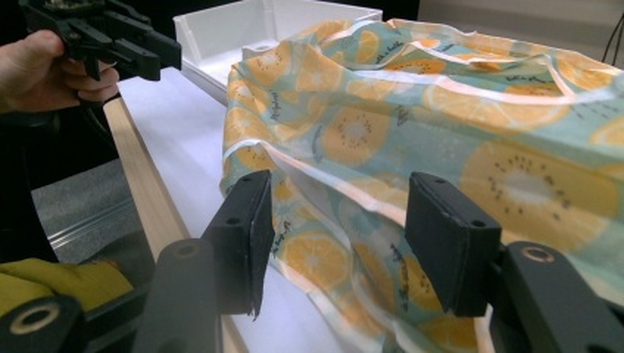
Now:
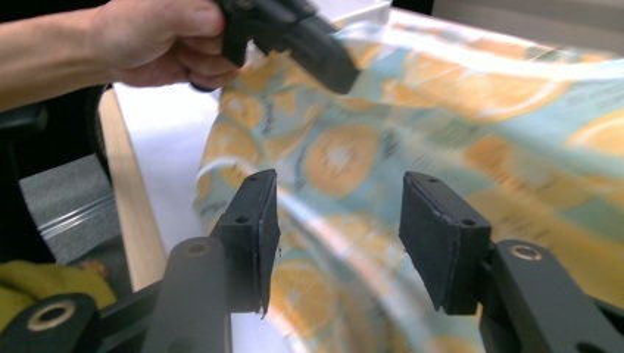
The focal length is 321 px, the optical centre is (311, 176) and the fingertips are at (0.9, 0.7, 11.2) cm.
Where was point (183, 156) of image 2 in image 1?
[204, 140]
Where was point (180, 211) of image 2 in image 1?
[204, 192]
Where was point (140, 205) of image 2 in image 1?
[156, 193]
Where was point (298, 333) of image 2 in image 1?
[318, 288]
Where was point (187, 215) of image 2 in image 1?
[213, 195]
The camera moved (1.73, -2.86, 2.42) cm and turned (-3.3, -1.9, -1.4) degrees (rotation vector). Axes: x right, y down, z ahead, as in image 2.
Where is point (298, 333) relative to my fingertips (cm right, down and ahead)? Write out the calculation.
Same point in image 1: (318, 288)
Lens distortion: small
Without the rotation = (318, 288) rotated by (3.3, 1.9, 1.4) degrees = (326, 268)
Disparity in y = 268 - 333 = -65 px
Pixels from centre = 268 - 176 = 92 px
Depth = (focal length × move down - pixels from centre × move ahead) / disparity = (321 × (-2.86) - 92 × 2.42) / (-65) = (-918.06 - 222.64) / (-65) = -1140.7 / (-65) = 17.5 cm
Right of the camera = (x - centre x) × depth / focal length = (298 - 311) × 17.5 / 321 = -0.7 cm
Down from the camera = (y - centre y) × depth / focal length = (333 - 176) × 17.5 / 321 = 8.6 cm
Offset = (right, down, depth) - fingertips = (-0.7, 8.6, 17.5) - (0.9, 0.7, 11.2) = (-1.6, 7.9, 6.3) cm
Between the fingers? no
